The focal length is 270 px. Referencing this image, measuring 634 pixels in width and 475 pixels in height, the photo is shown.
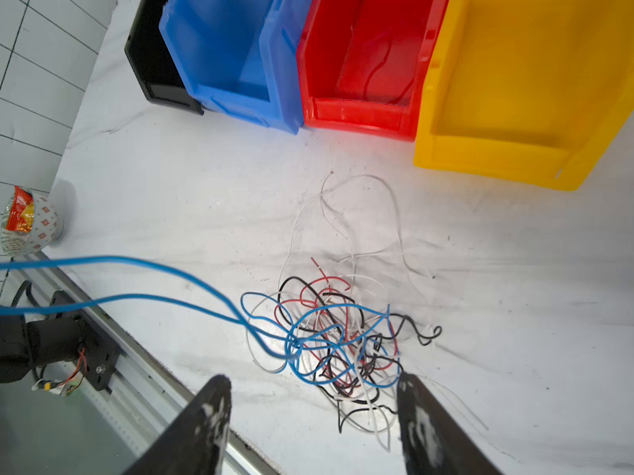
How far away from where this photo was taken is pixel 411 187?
273 mm

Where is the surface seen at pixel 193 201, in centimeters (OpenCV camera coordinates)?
(-17.9, -4.8, 38.2)

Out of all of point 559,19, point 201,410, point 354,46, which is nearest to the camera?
point 201,410

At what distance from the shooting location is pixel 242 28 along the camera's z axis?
0.353 metres

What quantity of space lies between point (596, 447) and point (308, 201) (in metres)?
0.308

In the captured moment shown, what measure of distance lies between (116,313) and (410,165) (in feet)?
1.543

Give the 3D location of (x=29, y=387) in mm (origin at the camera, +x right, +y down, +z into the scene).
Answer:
(-525, 255, 474)

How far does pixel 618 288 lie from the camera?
207 mm

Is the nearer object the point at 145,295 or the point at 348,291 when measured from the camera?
the point at 348,291

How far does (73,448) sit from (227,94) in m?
0.553

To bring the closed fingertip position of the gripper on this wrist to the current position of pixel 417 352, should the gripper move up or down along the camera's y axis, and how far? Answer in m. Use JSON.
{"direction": "down", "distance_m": 0.050}

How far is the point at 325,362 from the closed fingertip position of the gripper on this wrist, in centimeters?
20.1

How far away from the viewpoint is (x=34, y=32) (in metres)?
0.488

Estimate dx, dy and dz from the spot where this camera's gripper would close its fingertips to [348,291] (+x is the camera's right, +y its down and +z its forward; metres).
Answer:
(0.034, 0.003, 0.187)

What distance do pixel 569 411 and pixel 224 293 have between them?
34.6cm

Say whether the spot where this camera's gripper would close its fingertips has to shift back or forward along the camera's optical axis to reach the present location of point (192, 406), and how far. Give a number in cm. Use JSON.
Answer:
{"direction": "back", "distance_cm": 2.1}

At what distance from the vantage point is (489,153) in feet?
0.711

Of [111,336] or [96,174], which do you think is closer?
[111,336]

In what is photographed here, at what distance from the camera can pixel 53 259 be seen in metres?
0.500

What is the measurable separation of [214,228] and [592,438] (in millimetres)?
411

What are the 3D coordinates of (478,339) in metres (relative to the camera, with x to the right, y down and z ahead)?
(0.142, 0.084, 0.235)

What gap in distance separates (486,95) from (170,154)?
42.2 cm

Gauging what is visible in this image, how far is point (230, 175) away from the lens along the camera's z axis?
1.193 feet

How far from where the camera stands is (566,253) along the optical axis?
221 mm

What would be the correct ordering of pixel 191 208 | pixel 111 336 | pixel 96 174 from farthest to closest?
pixel 96 174 → pixel 111 336 → pixel 191 208

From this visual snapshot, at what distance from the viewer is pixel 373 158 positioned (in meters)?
0.291
